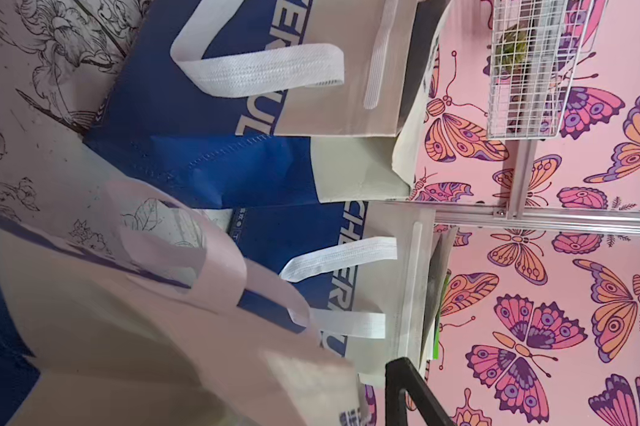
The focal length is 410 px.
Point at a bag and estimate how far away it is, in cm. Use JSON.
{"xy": [269, 87], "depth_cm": 29.0}
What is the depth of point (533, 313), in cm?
83.5
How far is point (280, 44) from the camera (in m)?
0.325
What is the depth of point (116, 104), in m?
0.351
